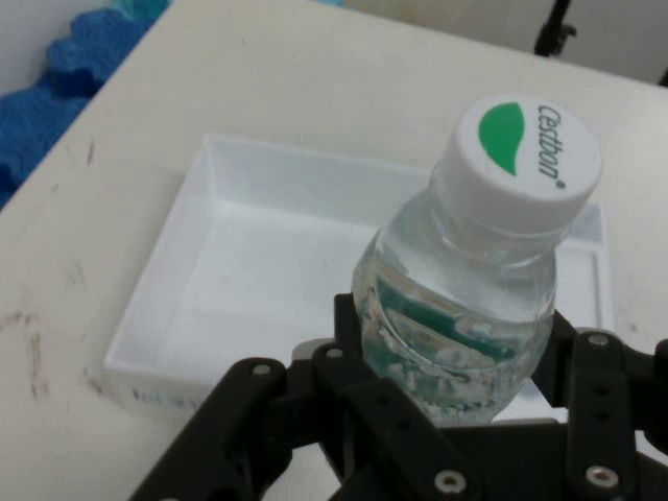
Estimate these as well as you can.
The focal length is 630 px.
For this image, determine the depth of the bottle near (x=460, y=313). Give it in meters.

0.150

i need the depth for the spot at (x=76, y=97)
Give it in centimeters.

70.8

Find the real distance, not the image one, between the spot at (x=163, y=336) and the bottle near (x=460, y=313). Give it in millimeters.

343

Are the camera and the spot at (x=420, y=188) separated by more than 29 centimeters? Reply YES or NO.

YES

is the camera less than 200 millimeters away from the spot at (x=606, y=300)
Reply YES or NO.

NO

